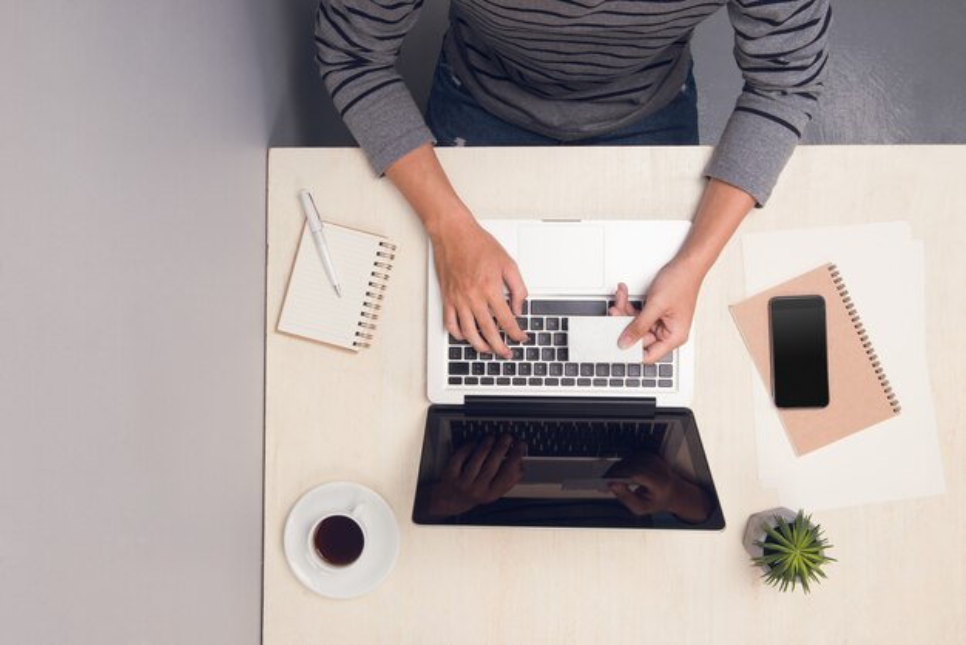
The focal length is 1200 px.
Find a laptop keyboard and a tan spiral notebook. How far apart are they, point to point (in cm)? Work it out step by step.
Laptop keyboard: pixel (553, 355), depth: about 144.8 cm
Tan spiral notebook: pixel (844, 361), depth: about 145.3 cm
Gap in the image plane: about 35.3 cm
Depth gap = 145.3 - 144.8 = 0.5 cm
Straight-line distance = sqrt(gap in the image plane^2 + depth gap^2) = sqrt(35.3^2 + 0.5^2) = 35.3 cm
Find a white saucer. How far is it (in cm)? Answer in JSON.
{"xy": [372, 531], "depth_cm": 144.7}
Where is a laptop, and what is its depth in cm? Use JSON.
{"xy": [565, 403], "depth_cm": 145.0}
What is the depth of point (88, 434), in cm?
109.1
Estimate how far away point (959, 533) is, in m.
1.440
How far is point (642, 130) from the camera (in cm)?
171.5
